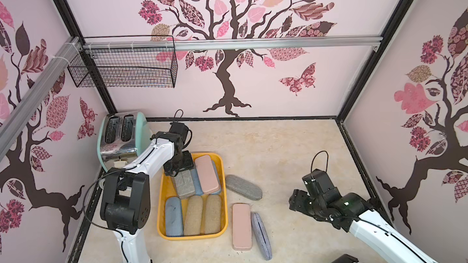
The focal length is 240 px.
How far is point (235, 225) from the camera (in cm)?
85.8
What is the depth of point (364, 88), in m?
1.101
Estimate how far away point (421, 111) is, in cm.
78.8
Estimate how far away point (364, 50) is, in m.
1.013
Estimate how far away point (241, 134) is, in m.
1.166
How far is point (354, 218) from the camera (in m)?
0.526
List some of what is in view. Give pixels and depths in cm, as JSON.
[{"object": "beige glasses case in tray", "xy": [212, 215], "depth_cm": 86.8}, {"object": "lavender glasses case", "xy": [260, 230], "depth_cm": 81.2}]
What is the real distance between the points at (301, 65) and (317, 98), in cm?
23.1
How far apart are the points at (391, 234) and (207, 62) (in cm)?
87.6
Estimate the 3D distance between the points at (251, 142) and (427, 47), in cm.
71.7
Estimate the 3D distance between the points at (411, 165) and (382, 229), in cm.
47.9
